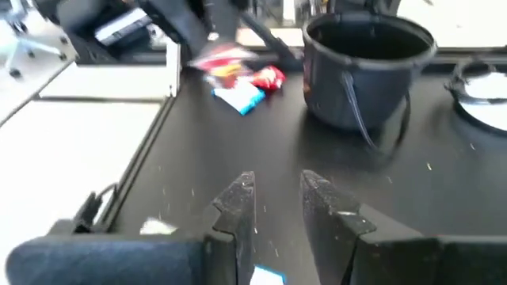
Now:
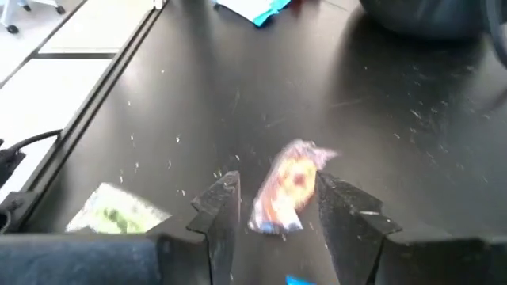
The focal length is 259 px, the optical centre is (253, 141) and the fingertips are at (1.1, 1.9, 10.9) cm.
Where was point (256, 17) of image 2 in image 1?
[241, 109]
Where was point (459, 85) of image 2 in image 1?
[362, 157]
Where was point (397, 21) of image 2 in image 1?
[326, 120]
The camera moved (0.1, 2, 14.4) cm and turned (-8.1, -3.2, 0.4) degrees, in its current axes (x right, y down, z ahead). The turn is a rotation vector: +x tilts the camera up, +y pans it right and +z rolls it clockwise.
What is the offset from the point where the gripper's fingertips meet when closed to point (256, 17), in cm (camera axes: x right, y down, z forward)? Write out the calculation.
In image 1: (241, 109)
Lens distortion: small
Without the rotation = (241, 109) rotated by (8.1, 3.2, -0.4) degrees = (255, 71)
Parallax in y = 71 - 17 = 54 px
Pixels from centre = 71 - 141 = -70 px
Depth = (focal length · move down - pixels from centre · move ahead) / parallax = (259 · 2 - (-70) · 14.4) / 54 = (518 - (-1008)) / 54 = 1526 / 54 = 28.3 cm
Right of the camera = (x - centre x) · depth / focal length = (256 - 253) · 28.3 / 259 = 0.3 cm
Down from the camera = (y - centre y) · depth / focal length = (17 - 141) · 28.3 / 259 = -13.5 cm
Offset = (right, down, depth) - fingertips = (0.3, -13.5, 28.3) - (1.1, 1.9, 10.9) = (-0.8, -15.4, 17.4) cm
Is that point where the fingertips would close? no
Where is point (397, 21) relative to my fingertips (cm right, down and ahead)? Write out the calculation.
In image 1: (326, 120)
Lens distortion: small
Without the rotation = (326, 120) rotated by (8.1, 3.2, -0.4) degrees = (343, 81)
Parallax in y = 81 - 21 = 60 px
Pixels from centre = 81 - 141 = -60 px
Depth = (focal length · move down - pixels from centre · move ahead) / parallax = (259 · 2 - (-60) · 14.4) / 60 = (518 - (-864)) / 60 = 1382 / 60 = 23.0 cm
Right of the camera ≈ 13.0 cm
Down from the camera ≈ -10.8 cm
Offset = (right, down, depth) - fingertips = (13.0, -10.8, 23.0) - (1.1, 1.9, 10.9) = (11.9, -12.7, 12.1) cm
Is that point where the fingertips would close? no
